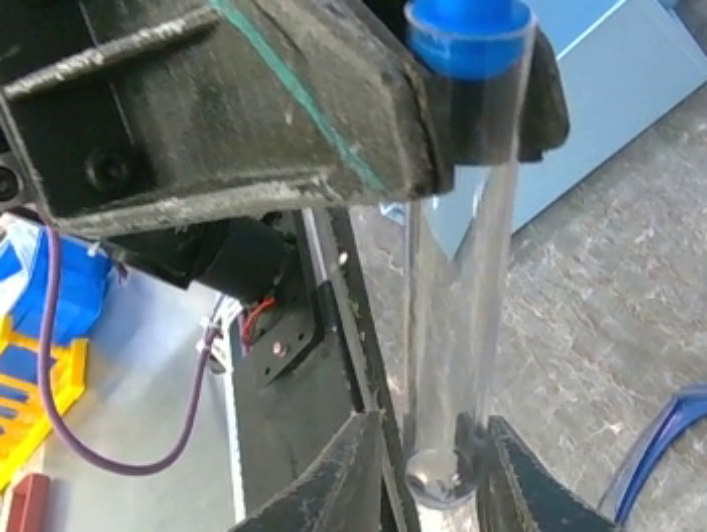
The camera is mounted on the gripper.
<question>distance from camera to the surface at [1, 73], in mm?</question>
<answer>Around 128 millimetres</answer>
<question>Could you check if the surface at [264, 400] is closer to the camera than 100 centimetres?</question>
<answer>Yes</answer>
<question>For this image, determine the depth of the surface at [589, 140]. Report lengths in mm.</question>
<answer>Around 393 millimetres</answer>
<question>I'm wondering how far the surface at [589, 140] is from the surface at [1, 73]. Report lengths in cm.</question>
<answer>Around 31.8 centimetres</answer>
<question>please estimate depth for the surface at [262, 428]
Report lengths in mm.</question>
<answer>Around 559 millimetres</answer>
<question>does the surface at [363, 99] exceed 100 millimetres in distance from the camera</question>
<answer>No</answer>
